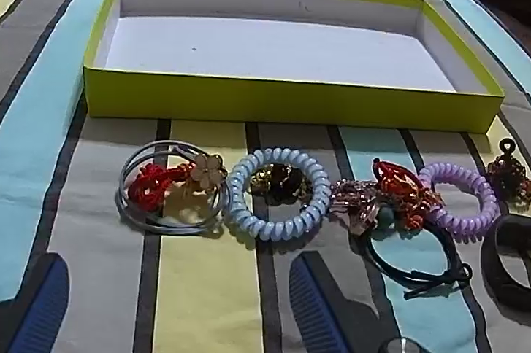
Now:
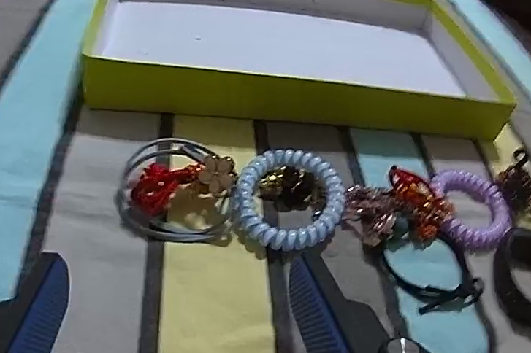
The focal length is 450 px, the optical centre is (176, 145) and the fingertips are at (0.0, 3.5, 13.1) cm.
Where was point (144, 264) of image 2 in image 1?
[142, 256]
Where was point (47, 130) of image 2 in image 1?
[52, 137]
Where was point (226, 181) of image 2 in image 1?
[215, 177]
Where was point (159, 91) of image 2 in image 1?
[157, 98]
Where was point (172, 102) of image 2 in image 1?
[170, 108]
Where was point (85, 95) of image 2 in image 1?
[87, 105]
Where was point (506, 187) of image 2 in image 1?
[495, 178]
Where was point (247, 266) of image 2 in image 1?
[238, 256]
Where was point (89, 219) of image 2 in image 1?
[91, 216]
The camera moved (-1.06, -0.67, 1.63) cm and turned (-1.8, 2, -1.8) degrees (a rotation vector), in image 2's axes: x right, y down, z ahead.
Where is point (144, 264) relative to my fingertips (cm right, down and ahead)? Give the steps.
Same point in image 1: (142, 256)
Lens distortion: small
With the camera's turn undone = (142, 256) rotated by (1.8, -2, 1.8) degrees = (123, 240)
Disparity in y = 240 − 264 = -24 px
Pixels from centre = 240 − 145 = 95 px
Depth = (focal length × move down − pixels from centre × move ahead) ÷ disparity = (450 × (-0.67) − 95 × 1.63) ÷ (-24) = (-301.5 − 154.85) ÷ (-24) = -456.35 ÷ (-24) = 19.0 cm
Right of the camera ≈ -1.3 cm
Down from the camera ≈ 5.2 cm
From the fingertips = (right, down, depth) − fingertips = (-1.3, 5.2, 19.0) − (0.0, 3.5, 13.1) = (-1.3, 1.7, 5.9) cm
Is that point where the fingertips would close? no
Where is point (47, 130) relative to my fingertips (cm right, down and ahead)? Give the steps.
Same point in image 1: (52, 137)
Lens distortion: too large to triangulate
Depth ≈ 23.2 cm
Right of the camera ≈ -6.8 cm
Down from the camera ≈ -0.8 cm
From the fingertips = (right, down, depth) − fingertips = (-6.8, -0.8, 23.2) − (0.0, 3.5, 13.1) = (-6.8, -4.3, 10.1) cm
Is that point where the fingertips would close? no
